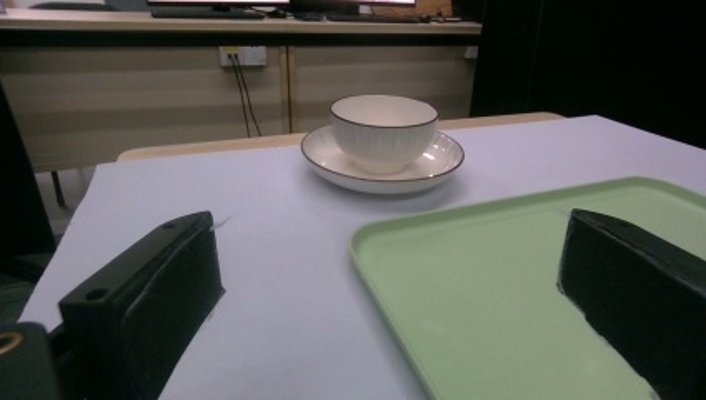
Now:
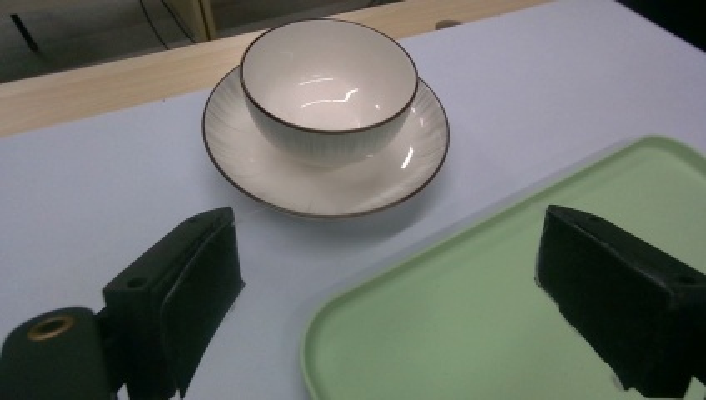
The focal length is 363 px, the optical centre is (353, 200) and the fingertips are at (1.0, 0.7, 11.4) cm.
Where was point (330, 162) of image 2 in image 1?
[379, 158]
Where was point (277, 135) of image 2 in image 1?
[349, 137]
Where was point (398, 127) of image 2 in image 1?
[425, 144]
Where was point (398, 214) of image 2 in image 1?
[428, 202]
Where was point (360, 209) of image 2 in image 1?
[399, 179]
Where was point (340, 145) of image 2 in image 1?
[386, 139]
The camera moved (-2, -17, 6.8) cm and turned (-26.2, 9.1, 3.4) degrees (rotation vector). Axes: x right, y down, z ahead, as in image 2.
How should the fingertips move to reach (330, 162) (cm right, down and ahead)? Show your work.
In image 1: (379, 158)
Lens distortion: small
Corrected for the turn = (379, 158) rotated by (26.2, -9.1, -3.4) degrees = (311, -34)
Parallax in y = -34 - 162 = -196 px
Pixels from centre = -34 - 200 = -234 px
Depth = (focal length * move down - pixels from centre * move ahead) / parallax = (363 * (-17) - (-234) * 6.8) / (-196) = (-6171 - (-1591.2)) / (-196) = -4579.8 / (-196) = 23.4 cm
Right of the camera = (x - centre x) * depth / focal length = (330 - 353) * 23.4 / 363 = -1.5 cm
Down from the camera = (y - centre y) * depth / focal length = (162 - 200) * 23.4 / 363 = -2.4 cm
Offset = (right, down, depth) - fingertips = (-1.5, -2.4, 23.4) - (1.0, 0.7, 11.4) = (-2.5, -3.1, 12.0) cm
Would the fingertips close on that exact spot? no
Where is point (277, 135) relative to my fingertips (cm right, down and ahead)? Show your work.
In image 1: (349, 137)
Lens distortion: small
Corrected for the turn = (349, 137) rotated by (26.2, -9.1, -3.4) degrees = (272, -65)
Parallax in y = -65 - 135 = -200 px
Pixels from centre = -65 - 200 = -265 px
Depth = (focal length * move down - pixels from centre * move ahead) / parallax = (363 * (-17) - (-265) * 6.8) / (-200) = (-6171 - (-1802)) / (-200) = -4369 / (-200) = 21.8 cm
Right of the camera = (x - centre x) * depth / focal length = (277 - 353) * 21.8 / 363 = -4.6 cm
Down from the camera = (y - centre y) * depth / focal length = (135 - 200) * 21.8 / 363 = -3.9 cm
Offset = (right, down, depth) - fingertips = (-4.6, -3.9, 21.8) - (1.0, 0.7, 11.4) = (-5.6, -4.6, 10.4) cm
Would the fingertips close on that exact spot? no
